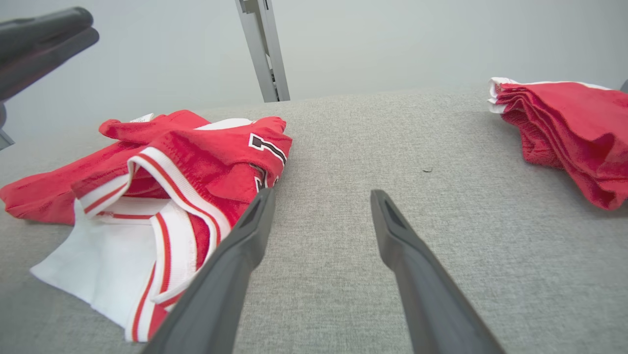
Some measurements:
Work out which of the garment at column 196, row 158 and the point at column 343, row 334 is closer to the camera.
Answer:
The point at column 343, row 334.
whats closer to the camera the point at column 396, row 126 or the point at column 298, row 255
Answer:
The point at column 298, row 255.
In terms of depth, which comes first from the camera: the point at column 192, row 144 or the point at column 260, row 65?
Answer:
The point at column 192, row 144.
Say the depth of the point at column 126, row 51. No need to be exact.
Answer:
63 cm.
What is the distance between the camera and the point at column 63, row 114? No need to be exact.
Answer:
75 cm.
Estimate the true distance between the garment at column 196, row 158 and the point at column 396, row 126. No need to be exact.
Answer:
21 cm.
